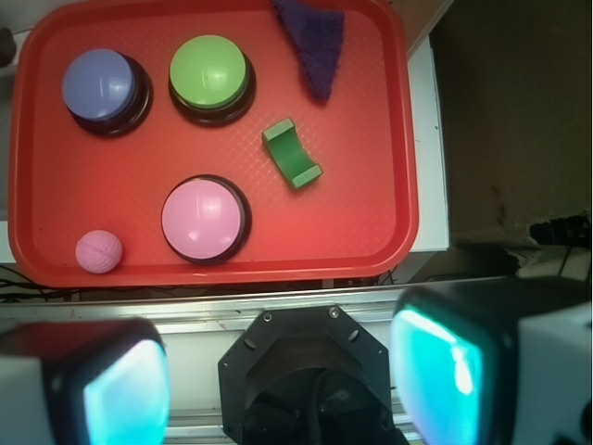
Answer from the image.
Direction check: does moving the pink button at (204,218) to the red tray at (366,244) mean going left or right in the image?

Right.

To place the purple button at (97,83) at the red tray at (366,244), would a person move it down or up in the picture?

Down.

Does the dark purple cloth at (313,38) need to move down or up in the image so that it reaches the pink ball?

Down.

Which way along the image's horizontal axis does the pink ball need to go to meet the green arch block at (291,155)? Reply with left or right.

Right.

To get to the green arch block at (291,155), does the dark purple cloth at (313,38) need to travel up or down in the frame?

Down.

